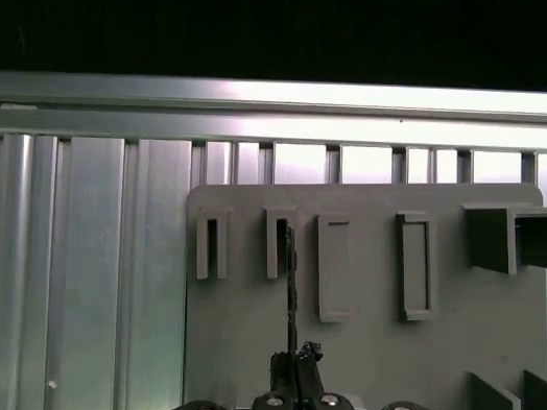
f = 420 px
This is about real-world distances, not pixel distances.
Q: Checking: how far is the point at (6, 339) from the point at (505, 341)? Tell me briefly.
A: approx 28.5cm
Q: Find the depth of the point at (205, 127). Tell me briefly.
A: Around 23.8cm.
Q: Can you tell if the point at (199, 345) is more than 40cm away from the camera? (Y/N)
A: N.
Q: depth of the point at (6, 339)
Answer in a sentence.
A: I'd say 23.3cm.
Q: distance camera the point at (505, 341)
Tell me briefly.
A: Around 23.8cm.
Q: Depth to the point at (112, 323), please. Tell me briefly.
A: Around 23.6cm.
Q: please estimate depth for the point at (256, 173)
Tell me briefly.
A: Roughly 23.9cm from the viewpoint.
